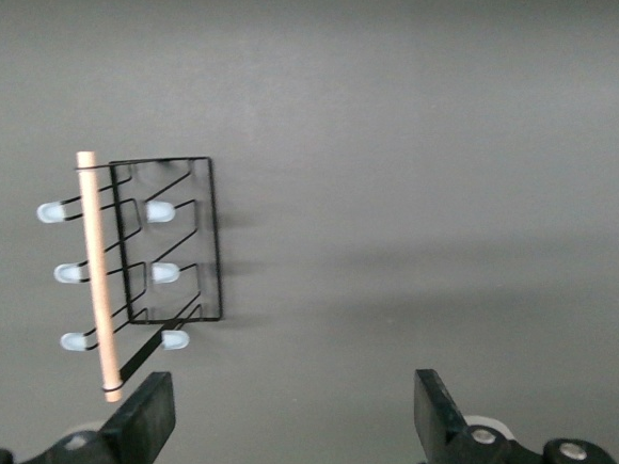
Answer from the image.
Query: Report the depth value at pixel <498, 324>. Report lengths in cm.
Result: 56.7 centimetres
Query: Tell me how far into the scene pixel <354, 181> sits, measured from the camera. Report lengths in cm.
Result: 54.1 centimetres
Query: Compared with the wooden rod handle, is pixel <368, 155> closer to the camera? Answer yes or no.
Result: no
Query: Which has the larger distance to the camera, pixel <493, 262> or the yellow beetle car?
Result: The camera can't see the yellow beetle car from here.
